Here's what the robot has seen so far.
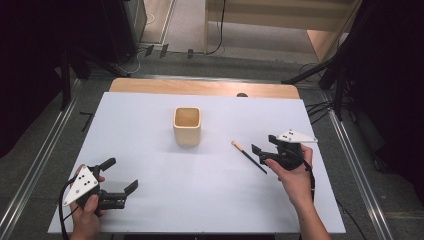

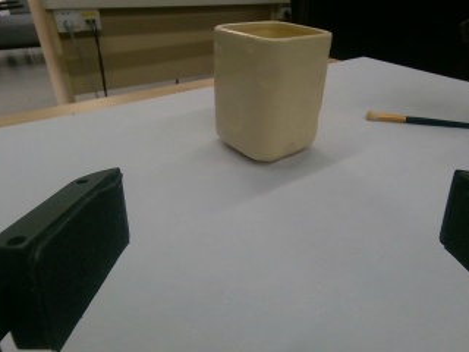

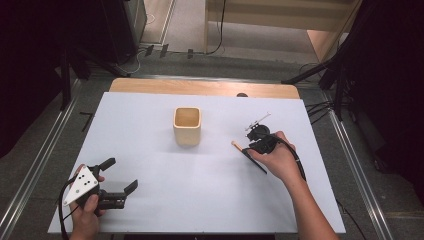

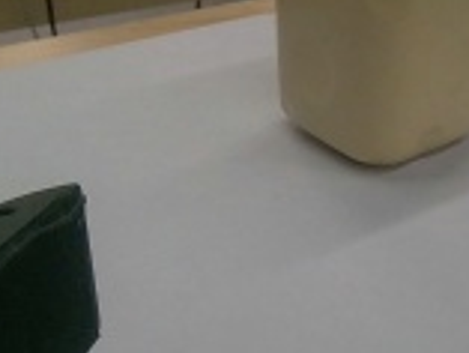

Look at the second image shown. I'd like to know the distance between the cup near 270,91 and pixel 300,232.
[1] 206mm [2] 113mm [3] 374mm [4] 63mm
[2] 113mm
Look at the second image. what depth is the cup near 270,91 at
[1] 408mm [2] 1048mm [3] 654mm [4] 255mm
[4] 255mm
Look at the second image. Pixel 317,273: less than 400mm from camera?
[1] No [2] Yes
[2] Yes
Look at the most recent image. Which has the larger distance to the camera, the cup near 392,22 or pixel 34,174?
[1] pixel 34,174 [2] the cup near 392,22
[1] pixel 34,174
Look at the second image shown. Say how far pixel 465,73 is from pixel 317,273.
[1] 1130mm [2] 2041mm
[1] 1130mm
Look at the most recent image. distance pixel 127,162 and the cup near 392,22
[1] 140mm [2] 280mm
[1] 140mm
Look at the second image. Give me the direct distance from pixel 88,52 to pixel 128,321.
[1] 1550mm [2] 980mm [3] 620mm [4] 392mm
[1] 1550mm
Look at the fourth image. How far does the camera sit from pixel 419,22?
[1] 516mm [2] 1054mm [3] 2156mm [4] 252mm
[4] 252mm
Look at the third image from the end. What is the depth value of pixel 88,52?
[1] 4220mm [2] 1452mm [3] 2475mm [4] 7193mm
[2] 1452mm
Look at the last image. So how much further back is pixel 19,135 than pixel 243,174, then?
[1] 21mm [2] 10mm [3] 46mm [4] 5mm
[3] 46mm
